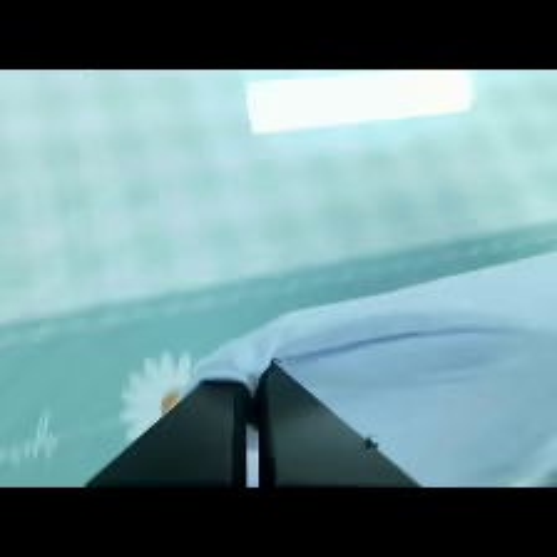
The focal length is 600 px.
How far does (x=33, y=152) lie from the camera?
2.289 ft

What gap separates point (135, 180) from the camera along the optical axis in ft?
2.309

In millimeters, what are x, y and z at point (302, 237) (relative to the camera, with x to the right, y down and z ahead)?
(50, -60, 708)

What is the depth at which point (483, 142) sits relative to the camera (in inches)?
32.06

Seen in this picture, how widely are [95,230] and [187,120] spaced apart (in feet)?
0.634

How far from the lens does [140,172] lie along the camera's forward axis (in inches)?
27.96

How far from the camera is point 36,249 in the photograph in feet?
2.121

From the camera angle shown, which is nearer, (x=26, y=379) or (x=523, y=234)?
(x=26, y=379)

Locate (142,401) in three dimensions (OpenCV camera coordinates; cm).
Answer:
(-11.7, 11.4, 59.9)

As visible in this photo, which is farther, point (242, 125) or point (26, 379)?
point (242, 125)

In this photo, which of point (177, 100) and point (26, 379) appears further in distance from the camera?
point (177, 100)

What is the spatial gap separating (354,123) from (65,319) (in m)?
0.448

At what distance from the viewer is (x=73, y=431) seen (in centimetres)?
58.1

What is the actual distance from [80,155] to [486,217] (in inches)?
20.04

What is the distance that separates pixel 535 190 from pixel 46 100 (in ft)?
2.104

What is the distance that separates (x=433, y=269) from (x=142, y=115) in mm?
406

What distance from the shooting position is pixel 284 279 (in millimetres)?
682

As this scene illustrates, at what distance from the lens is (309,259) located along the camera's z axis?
0.698 m

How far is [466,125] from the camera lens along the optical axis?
82.2cm

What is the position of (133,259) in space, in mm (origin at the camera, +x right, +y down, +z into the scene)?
(-140, -31, 660)

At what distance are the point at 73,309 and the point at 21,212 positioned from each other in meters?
0.132
